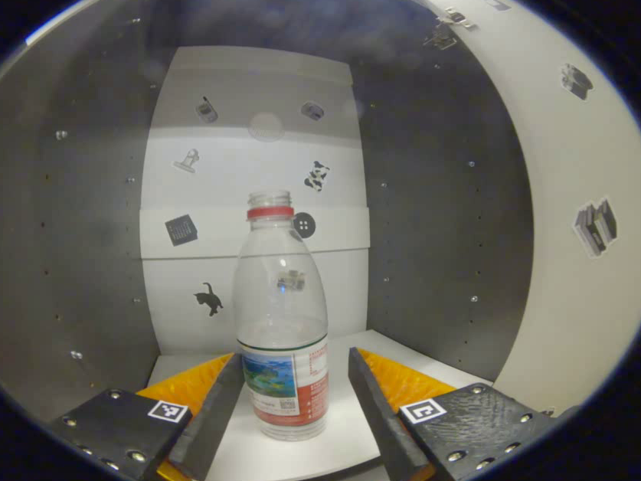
**Question:** What's the z-distance of the surface at 293,125 from the camera in millimetres? Just the number.
**Answer:** 347

**Question:** Does the surface at 328,207 or the surface at 206,211 sit farther from the camera?
**Answer:** surface at 328,207

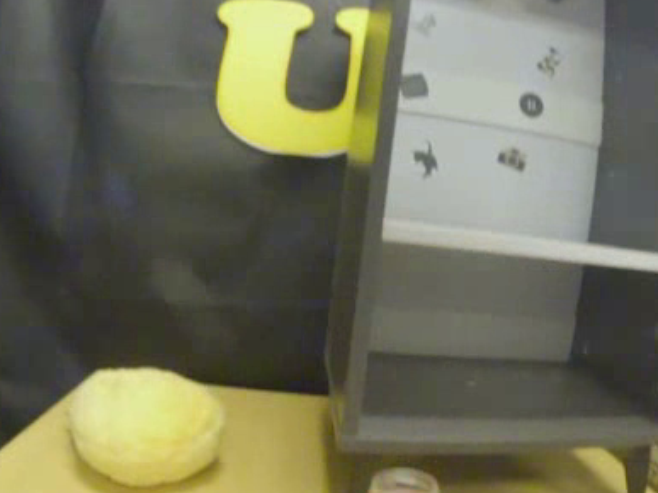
**Question:** What's the z-distance of the dark cabinet near 522,157 from the camera in millimetres? Just the number.
**Answer:** 736

